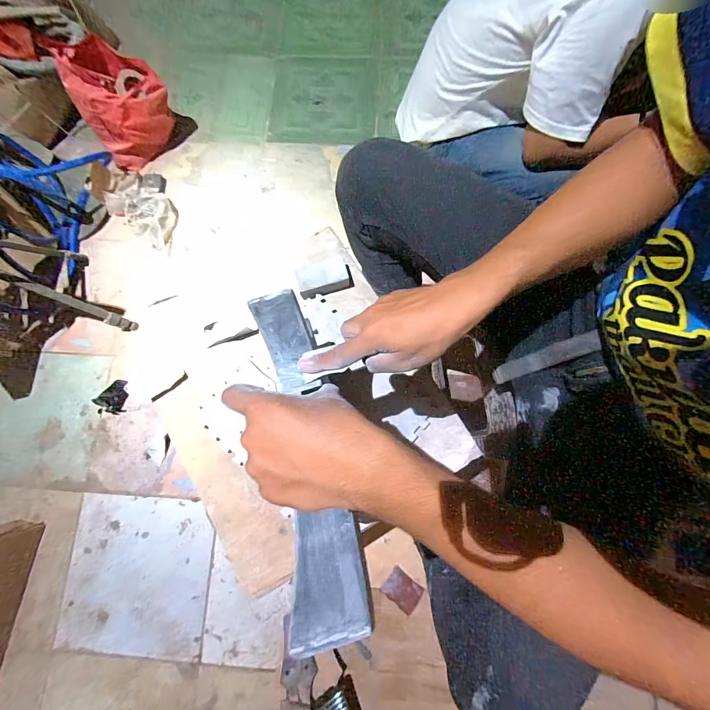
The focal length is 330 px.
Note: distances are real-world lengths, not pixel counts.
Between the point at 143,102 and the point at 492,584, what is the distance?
1.390 meters

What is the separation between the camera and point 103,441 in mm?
976

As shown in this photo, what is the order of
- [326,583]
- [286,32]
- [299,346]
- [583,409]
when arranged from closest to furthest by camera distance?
[326,583] → [299,346] → [583,409] → [286,32]

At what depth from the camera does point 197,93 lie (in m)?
1.171

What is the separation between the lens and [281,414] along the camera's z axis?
243 millimetres

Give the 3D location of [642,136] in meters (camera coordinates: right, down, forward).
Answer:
(0.247, -0.188, 0.284)

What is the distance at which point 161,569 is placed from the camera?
0.900 meters

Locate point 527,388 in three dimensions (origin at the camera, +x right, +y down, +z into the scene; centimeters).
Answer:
(23.3, 4.5, 44.7)

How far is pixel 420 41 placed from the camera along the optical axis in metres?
1.307

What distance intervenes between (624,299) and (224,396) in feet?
1.232

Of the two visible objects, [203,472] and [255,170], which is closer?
[203,472]

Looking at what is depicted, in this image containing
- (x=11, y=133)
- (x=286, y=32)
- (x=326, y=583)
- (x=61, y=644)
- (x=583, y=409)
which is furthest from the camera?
(x=286, y=32)

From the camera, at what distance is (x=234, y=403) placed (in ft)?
0.867

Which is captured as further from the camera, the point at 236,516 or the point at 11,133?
the point at 11,133

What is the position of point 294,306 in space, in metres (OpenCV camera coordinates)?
(-0.059, -0.047, 0.322)

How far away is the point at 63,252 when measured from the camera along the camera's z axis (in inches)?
39.84

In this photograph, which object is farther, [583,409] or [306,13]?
[306,13]

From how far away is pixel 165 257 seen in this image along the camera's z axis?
108.7cm

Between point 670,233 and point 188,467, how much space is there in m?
0.684

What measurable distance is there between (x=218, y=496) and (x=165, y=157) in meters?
1.173

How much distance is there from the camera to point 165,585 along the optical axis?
0.894 meters

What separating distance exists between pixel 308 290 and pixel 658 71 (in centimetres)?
47.0

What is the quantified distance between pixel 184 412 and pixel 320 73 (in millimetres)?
1316
